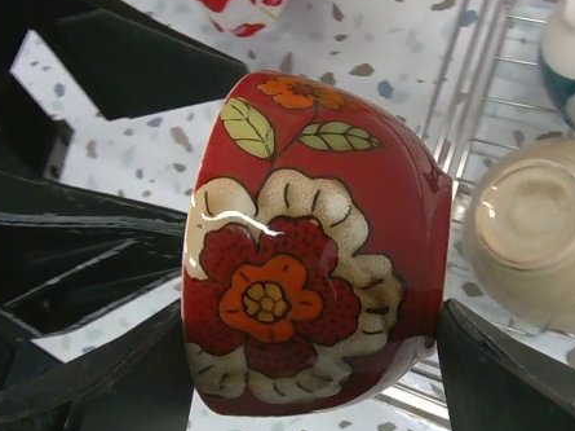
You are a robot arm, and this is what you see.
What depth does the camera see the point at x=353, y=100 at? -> Somewhere near 0.149 m.
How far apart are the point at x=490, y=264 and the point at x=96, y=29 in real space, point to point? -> Looks like 0.220 m.
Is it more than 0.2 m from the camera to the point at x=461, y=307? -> no
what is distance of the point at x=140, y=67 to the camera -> Roughly 0.231 m from the viewpoint.
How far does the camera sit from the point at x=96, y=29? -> Roughly 0.218 m.
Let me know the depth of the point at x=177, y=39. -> 0.221 m, roughly.
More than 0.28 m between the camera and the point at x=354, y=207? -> no
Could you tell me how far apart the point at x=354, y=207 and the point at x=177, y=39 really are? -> My estimate is 0.135 m.
